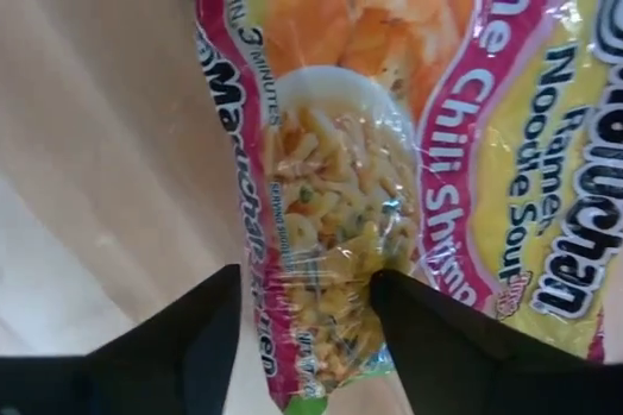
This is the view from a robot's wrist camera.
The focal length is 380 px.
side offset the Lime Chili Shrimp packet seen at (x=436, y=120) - Right by 27 millimeters
